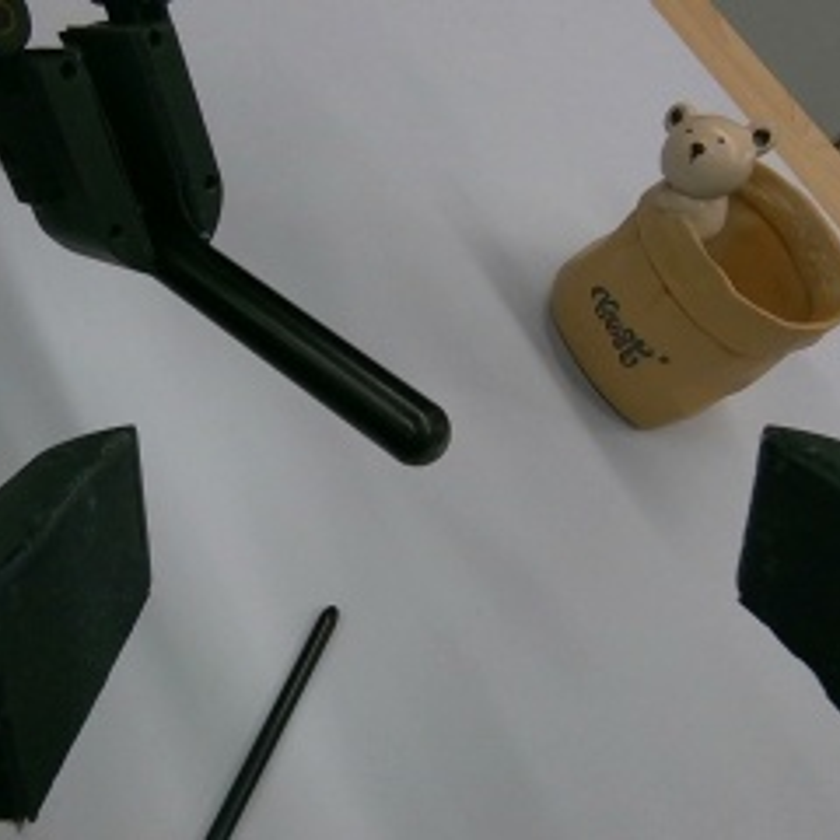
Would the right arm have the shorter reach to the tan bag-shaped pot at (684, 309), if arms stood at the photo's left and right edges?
yes
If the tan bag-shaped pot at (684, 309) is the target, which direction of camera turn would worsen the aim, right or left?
left
